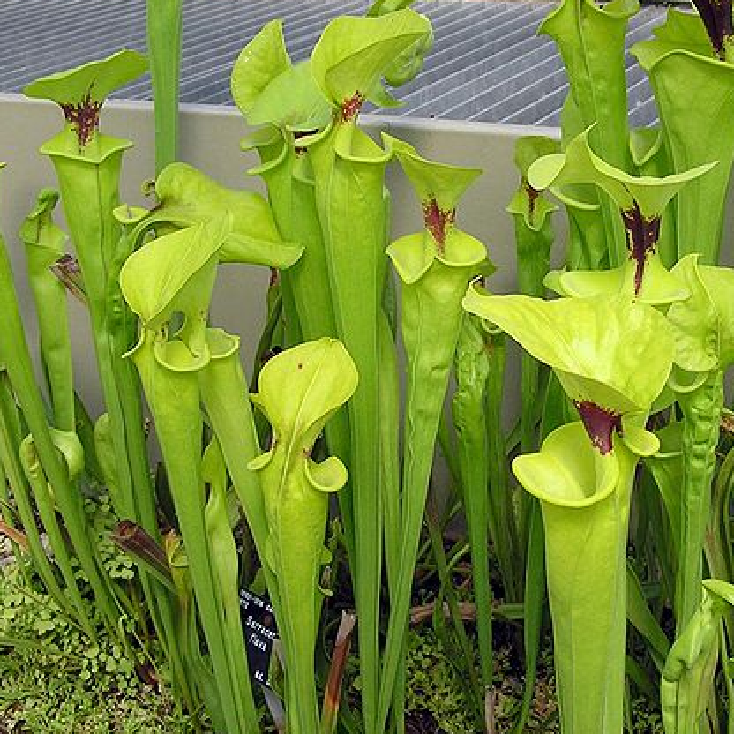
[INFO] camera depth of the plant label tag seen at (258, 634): 5 feet.
